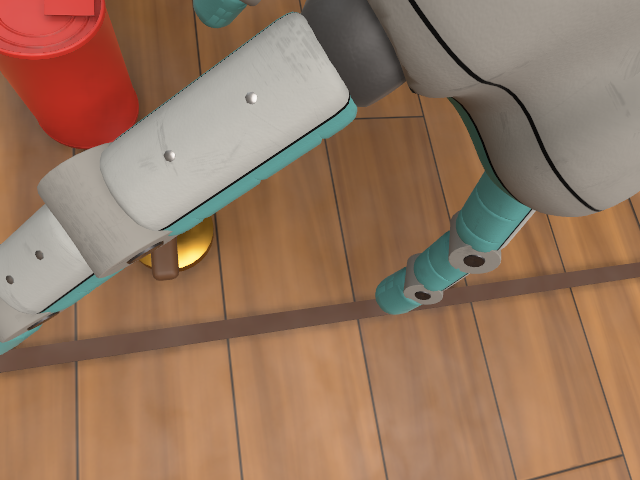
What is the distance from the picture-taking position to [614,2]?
2.45 inches

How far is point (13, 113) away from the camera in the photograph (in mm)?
296

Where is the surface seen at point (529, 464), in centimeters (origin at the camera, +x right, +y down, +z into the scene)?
(14.5, 15.5, 29.7)

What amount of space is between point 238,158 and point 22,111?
301 mm

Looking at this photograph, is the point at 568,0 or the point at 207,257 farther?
the point at 207,257

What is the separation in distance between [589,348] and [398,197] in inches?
7.41

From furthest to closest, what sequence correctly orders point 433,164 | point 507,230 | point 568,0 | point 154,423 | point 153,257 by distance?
point 433,164, point 154,423, point 153,257, point 507,230, point 568,0

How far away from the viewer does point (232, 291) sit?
291 millimetres

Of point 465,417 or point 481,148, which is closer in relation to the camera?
point 481,148

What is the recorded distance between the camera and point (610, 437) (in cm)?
31.5

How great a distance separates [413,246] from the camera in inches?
12.91

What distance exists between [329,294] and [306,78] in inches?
9.45

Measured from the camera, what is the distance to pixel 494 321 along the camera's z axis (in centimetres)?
32.3

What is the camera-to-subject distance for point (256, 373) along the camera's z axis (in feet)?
0.91

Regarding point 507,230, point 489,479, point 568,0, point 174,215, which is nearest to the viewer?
point 568,0

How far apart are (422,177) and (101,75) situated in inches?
9.28

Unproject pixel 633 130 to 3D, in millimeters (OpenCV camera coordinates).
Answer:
(55, -19, 75)

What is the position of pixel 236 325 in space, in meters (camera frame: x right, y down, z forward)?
(-0.055, 0.056, 0.282)

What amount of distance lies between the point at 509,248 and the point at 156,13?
33.9cm

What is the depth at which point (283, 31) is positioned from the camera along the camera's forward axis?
7.3 cm

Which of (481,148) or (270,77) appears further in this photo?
(481,148)

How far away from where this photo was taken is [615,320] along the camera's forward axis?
0.34m

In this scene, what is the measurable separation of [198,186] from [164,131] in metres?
0.01
